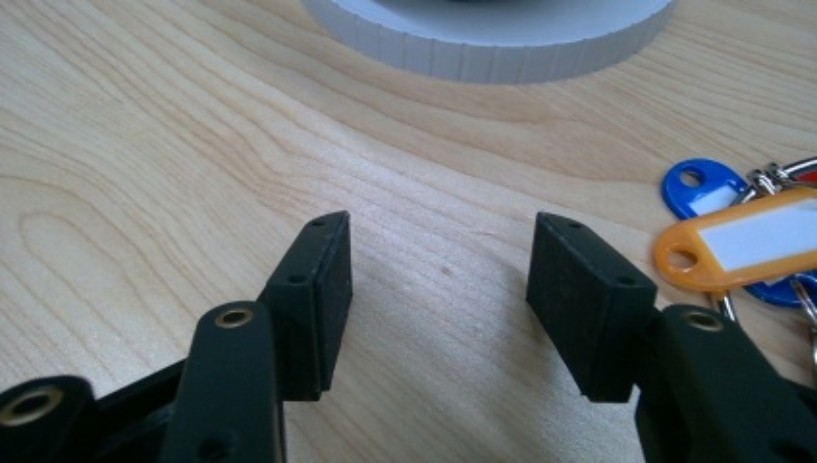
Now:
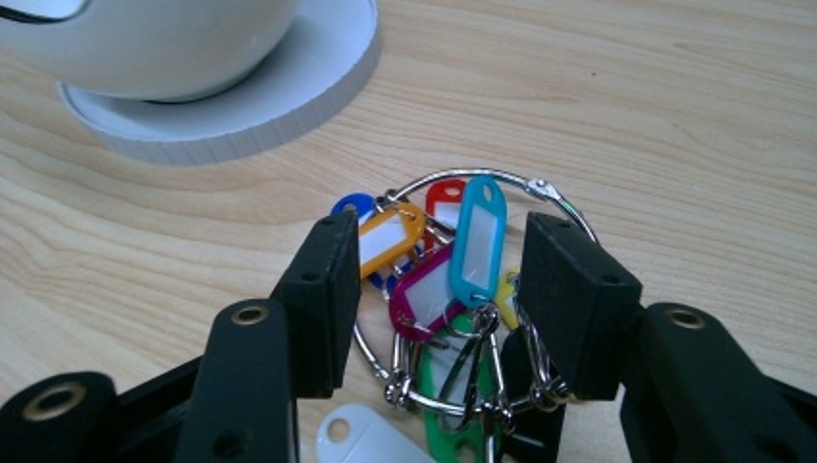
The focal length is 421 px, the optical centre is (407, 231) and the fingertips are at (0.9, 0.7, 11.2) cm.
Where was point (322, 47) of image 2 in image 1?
out of view
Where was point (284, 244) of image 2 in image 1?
[599, 205]
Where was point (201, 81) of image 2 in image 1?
out of view
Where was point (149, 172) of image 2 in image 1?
[397, 79]
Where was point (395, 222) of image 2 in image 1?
[813, 209]
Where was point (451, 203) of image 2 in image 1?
out of view
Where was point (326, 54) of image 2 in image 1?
out of view
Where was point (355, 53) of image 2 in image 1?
out of view
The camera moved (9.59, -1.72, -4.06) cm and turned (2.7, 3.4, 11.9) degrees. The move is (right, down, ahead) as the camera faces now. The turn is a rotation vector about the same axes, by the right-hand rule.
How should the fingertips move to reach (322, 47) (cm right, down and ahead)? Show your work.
In image 1: out of view, so can't triangulate
Depth by eye ≈ 21.2 cm
Right of the camera = (x - centre x) * depth / focal length = (322 - 407) * 21.2 / 421 = -4.3 cm
Down from the camera = (y - centre y) * depth / focal length = (47 - 231) * 21.2 / 421 = -9.3 cm
From the fingertips = (right, down, depth) - fingertips = (-4.3, -9.3, 21.2) - (0.9, 0.7, 11.2) = (-5.2, -10.0, 10.0) cm
Would closing now pinch that exact spot? no
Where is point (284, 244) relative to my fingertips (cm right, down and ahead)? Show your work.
In image 1: (599, 205)
Lens distortion: small
Without the rotation = (599, 205) rotated by (-2.7, -3.4, -11.9) degrees = (562, 190)
Shift in x = 562 - 284 = 278 px
Pixels from centre = 562 - 407 = 155 px
Depth = (focal length * move right - pixels from centre * move ahead) / shift = (421 * 9.59 - 155 * (-4.06)) / 278 = (4037.39 - (-629.3)) / 278 = 4666.69 / 278 = 16.8 cm
Right of the camera = (x - centre x) * depth / focal length = (284 - 407) * 16.8 / 421 = -4.9 cm
Down from the camera = (y - centre y) * depth / focal length = (244 - 231) * 16.8 / 421 = 0.5 cm
From the fingertips = (right, down, depth) - fingertips = (-4.9, 0.5, 16.8) - (0.9, 0.7, 11.2) = (-5.8, -0.2, 5.6) cm
Would closing now pinch that exact spot? no
